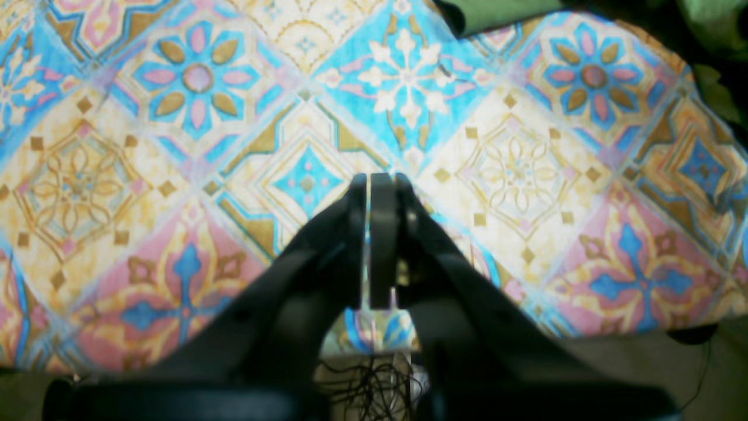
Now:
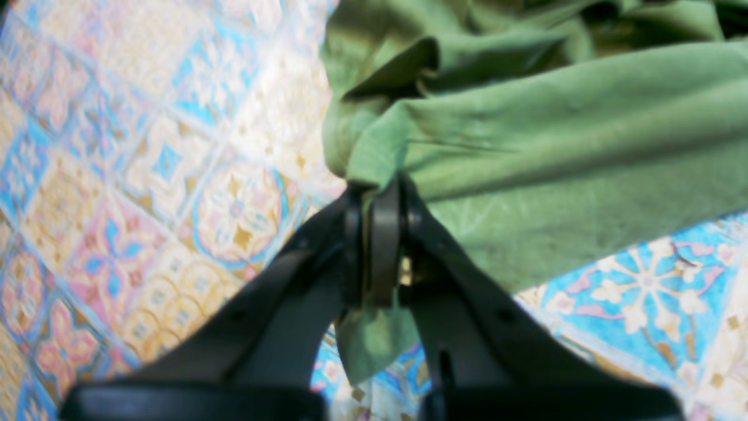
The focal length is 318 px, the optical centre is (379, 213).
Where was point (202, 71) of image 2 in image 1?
out of view
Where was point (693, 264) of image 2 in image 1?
[449, 74]
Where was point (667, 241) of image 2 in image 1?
[435, 48]
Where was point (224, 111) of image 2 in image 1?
out of view
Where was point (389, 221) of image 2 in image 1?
moved
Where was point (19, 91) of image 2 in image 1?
out of view
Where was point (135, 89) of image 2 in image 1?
out of view
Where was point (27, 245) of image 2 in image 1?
out of view
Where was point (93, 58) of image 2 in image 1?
out of view
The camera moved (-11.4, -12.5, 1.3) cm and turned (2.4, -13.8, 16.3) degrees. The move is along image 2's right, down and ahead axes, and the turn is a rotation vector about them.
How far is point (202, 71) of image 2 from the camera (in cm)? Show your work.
Match in image 1: out of view, so can't triangulate
Depth by eye ≈ 29.8 cm
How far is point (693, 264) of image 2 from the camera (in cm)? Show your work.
Match in image 1: (449, 74)
Lens distortion: small
Without the rotation = (449, 74) rotated by (-2.4, 13.8, -16.3) degrees = (488, 55)
Disparity in y = 55 - 264 = -209 px
Pixels from centre = 55 - 213 = -158 px
Depth = (focal length * move down - pixels from centre * move ahead) / disparity = (318 * (-12.5) - (-158) * 1.3) / (-209) = (-3975 - (-205.4)) / (-209) = -3769.6 / (-209) = 18.0 cm
